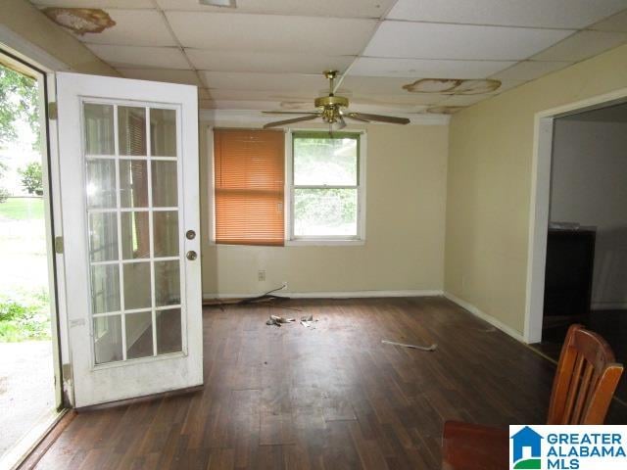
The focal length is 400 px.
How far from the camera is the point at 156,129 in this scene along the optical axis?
2.59 meters

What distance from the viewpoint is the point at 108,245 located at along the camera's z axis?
8.65ft

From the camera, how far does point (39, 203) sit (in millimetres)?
5531

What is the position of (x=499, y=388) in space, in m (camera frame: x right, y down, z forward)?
(1.32, 1.09, 2.87)

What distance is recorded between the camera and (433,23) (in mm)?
2422

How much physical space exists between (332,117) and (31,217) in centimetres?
470

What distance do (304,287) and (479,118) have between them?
2915mm

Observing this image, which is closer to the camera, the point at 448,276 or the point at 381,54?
the point at 381,54

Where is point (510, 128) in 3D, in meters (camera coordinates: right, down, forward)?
(1.92, -1.03, 3.93)

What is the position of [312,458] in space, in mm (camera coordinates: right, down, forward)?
(-8, 1160, 2092)

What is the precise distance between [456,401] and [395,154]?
3365mm

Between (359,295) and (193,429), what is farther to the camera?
(359,295)

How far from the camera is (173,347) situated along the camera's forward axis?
2.77m

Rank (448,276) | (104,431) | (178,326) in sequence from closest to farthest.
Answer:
1. (104,431)
2. (178,326)
3. (448,276)

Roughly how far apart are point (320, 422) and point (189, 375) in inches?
38.6

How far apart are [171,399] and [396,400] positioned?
58.7 inches

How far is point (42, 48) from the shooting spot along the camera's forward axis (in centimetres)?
224

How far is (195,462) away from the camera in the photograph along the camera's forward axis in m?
2.06

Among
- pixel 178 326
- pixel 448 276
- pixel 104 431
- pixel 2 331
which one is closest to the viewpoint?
pixel 104 431

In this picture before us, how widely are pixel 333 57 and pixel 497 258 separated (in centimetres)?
265

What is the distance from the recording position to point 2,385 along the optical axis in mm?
2867

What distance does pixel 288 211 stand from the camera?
5.18 m

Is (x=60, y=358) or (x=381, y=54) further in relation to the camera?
(x=381, y=54)
